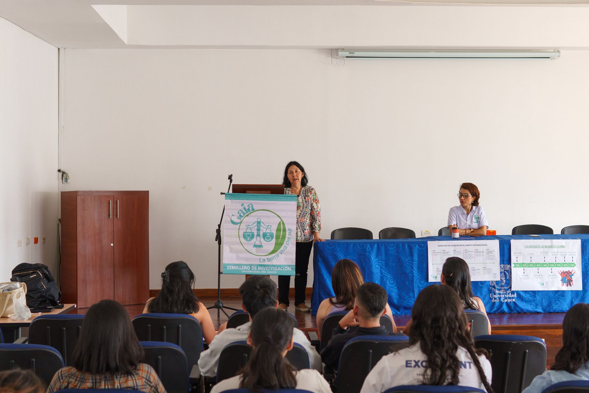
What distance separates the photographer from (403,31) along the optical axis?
6646 mm

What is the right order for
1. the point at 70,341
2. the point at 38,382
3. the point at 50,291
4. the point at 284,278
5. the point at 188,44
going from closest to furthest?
the point at 38,382 → the point at 70,341 → the point at 50,291 → the point at 284,278 → the point at 188,44

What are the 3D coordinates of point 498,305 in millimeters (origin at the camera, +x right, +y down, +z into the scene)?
(2082, 1109, 5108)

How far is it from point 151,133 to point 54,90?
134 centimetres

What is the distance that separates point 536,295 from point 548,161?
2.69m

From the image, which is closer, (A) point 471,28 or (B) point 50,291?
(B) point 50,291

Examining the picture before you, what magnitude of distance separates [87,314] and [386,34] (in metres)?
5.76

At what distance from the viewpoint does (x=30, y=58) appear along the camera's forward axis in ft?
19.7

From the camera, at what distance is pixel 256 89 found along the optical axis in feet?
22.4

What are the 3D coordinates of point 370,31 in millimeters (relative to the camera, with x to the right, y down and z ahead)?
(1006, -2184, 6647)

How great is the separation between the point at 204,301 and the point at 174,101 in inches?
106

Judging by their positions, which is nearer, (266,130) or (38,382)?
(38,382)

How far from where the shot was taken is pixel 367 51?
6.72 metres

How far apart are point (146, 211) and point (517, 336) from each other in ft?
16.3

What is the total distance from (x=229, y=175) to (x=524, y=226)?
3.87m

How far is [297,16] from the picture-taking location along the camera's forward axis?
21.7 ft

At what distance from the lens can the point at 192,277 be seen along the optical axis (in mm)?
3360

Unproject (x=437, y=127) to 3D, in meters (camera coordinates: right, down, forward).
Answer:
(1.98, -0.95, 6.96)

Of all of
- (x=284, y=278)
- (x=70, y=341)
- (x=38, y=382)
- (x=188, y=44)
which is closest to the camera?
(x=38, y=382)

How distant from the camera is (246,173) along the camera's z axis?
22.5ft

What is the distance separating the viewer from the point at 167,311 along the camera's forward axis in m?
3.21

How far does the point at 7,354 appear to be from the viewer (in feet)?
7.44

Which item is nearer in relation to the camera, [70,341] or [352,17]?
[70,341]
